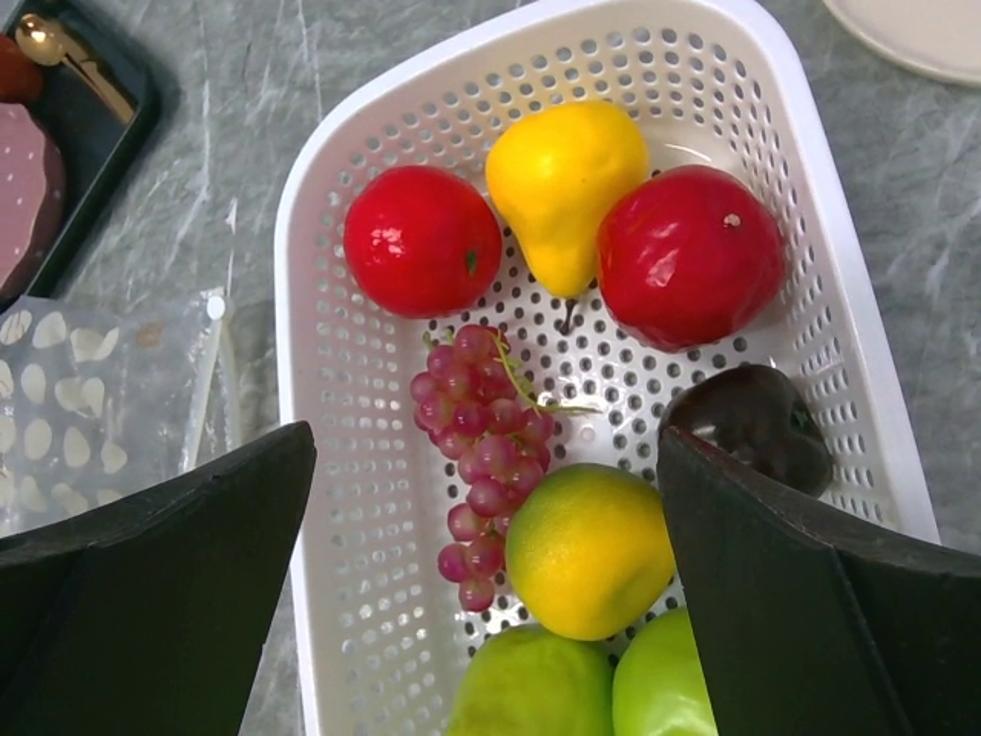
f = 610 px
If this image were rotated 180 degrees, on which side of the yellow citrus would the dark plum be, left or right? left
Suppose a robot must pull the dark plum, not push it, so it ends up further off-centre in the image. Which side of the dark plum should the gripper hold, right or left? right
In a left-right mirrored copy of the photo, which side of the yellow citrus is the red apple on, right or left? right
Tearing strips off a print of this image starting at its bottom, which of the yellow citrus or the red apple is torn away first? the yellow citrus
